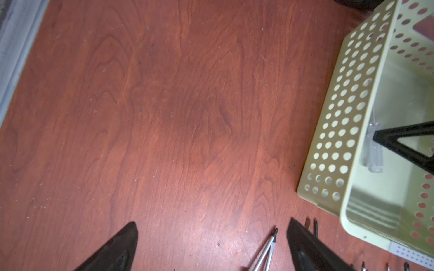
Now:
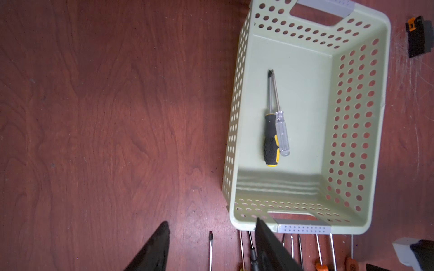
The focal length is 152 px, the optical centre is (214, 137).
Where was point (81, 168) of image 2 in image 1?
[166, 122]
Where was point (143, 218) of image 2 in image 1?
[210, 194]
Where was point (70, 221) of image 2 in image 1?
[139, 174]
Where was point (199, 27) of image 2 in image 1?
[306, 22]
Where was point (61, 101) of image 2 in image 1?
[166, 52]
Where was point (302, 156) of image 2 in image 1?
[385, 181]
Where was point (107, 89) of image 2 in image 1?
[210, 54]
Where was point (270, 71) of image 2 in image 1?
hidden
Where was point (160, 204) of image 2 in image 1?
[230, 185]
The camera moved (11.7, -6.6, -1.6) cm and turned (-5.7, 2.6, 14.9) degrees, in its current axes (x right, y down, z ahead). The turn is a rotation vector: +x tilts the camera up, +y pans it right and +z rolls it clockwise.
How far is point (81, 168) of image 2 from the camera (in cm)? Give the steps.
In image 1: (166, 122)
Lens distortion: small
Without the rotation = (166, 122) rotated by (5.7, -2.6, -14.9) degrees = (153, 121)
Shift in x = 153 - 81 = 72 px
Pixels from centre = 153 - 214 = -61 px
Depth = (focal length * move right - pixels from centre * move ahead) / shift = (152 * 11.7 - (-61) * (-1.6)) / 72 = (1778.4 - 97.6) / 72 = 1680.8 / 72 = 23.3 cm
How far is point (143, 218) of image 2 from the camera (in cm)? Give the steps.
In image 1: (210, 194)
Lens distortion: small, but non-square pixels can throw off triangulation
Depth by eye: about 24.6 cm
